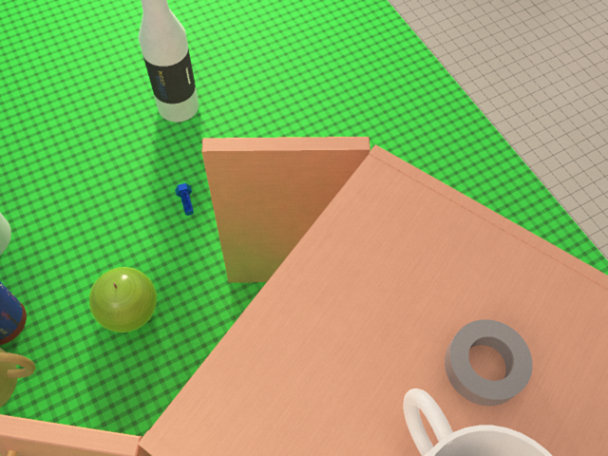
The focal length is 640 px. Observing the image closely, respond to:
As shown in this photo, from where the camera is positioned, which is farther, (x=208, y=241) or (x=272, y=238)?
(x=208, y=241)

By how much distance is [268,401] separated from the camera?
45.5cm

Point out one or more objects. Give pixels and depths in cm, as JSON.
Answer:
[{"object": "bolt", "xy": [185, 198], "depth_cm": 85.0}, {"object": "mug", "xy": [465, 438], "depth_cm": 37.4}]

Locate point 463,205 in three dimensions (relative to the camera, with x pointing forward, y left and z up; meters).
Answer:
(0.535, -0.132, 0.019)

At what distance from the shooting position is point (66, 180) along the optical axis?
0.88 meters

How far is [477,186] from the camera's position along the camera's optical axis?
2.905 ft

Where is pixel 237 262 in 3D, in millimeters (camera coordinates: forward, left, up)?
(755, 79, -41)

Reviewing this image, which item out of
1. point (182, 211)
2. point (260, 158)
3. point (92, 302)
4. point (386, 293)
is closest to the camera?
point (386, 293)

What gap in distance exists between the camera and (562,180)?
1833mm

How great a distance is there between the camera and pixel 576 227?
2.815 ft

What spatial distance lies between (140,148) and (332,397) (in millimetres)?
562

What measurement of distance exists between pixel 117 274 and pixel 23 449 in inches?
10.75

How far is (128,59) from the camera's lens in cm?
98.2

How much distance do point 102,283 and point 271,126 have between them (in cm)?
33.9

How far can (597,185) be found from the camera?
182.7cm

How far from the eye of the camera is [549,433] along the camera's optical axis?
449mm

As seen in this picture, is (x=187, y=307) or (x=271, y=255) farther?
(x=187, y=307)

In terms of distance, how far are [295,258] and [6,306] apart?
0.40 metres
